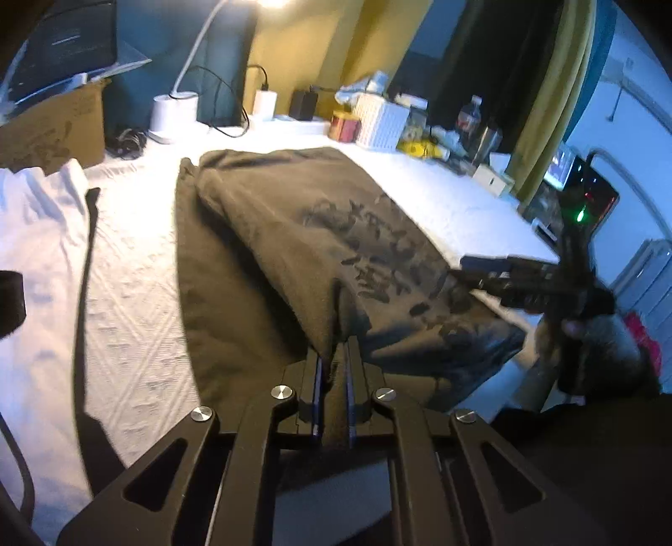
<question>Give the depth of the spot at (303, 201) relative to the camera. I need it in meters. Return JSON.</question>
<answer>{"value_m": 0.246}</answer>
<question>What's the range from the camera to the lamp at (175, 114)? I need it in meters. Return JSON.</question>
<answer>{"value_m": 0.311}</answer>
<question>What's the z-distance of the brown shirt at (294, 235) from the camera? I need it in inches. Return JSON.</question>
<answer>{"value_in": 6.7}</answer>
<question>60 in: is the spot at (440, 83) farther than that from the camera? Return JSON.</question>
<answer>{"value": false}</answer>
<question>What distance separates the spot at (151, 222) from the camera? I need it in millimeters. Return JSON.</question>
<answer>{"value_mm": 194}</answer>
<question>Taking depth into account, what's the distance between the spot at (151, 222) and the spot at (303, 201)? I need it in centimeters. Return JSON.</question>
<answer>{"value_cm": 15.2}</answer>
